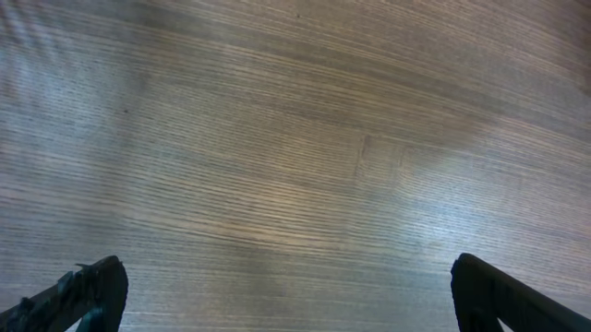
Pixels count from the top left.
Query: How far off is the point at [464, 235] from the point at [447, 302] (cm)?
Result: 20.6 cm
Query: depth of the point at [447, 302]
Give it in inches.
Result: 3.5 in
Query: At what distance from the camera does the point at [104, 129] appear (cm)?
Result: 19.6 cm
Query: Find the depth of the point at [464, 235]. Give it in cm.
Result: 26.6 cm
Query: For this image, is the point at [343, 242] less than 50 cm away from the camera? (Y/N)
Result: Y
